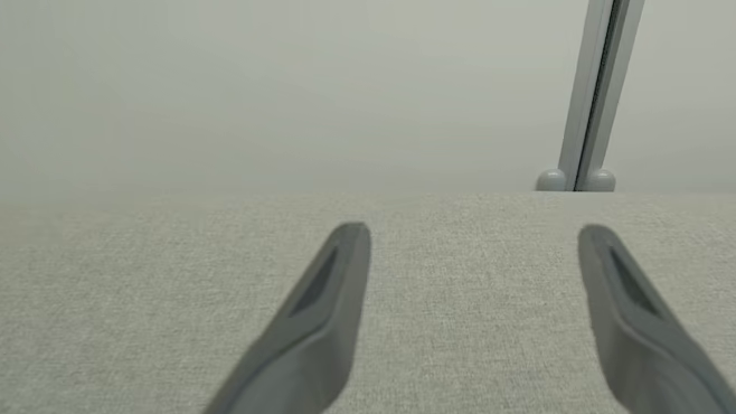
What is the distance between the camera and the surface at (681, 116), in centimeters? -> 66 centimeters
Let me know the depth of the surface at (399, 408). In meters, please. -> 0.24 meters
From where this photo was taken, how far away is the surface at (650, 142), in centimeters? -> 68 centimeters
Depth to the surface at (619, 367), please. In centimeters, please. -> 8 centimeters
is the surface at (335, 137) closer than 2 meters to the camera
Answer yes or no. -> yes
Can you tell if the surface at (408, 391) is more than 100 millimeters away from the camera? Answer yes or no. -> yes
